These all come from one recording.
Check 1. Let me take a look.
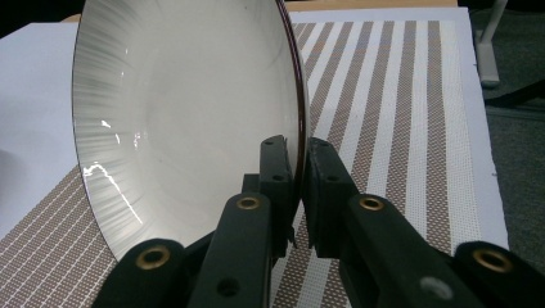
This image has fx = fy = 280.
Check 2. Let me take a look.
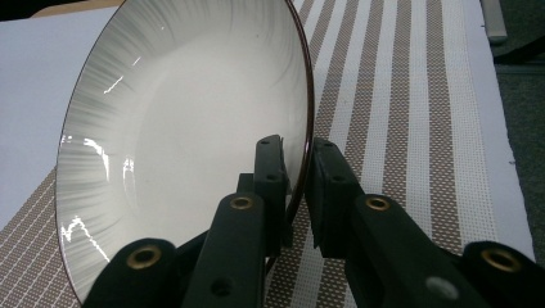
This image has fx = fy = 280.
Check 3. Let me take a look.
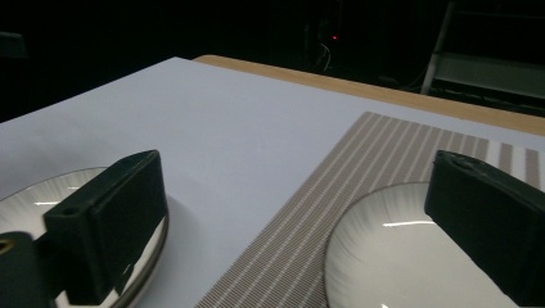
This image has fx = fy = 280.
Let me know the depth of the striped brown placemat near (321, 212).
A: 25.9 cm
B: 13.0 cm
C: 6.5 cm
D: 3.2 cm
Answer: A
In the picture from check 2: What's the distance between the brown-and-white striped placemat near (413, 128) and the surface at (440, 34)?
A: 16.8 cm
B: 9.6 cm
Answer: B
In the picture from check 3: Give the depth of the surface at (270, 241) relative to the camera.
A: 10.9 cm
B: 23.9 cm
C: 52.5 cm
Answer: B
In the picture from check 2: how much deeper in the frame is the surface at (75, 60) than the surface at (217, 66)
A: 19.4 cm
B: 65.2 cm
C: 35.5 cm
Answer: A
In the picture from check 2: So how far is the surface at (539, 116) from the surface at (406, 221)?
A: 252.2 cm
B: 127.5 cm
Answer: B
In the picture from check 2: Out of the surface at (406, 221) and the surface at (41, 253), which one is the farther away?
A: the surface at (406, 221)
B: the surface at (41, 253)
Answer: B
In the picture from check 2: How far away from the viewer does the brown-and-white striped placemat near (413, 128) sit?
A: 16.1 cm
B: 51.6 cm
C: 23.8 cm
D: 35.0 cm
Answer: A
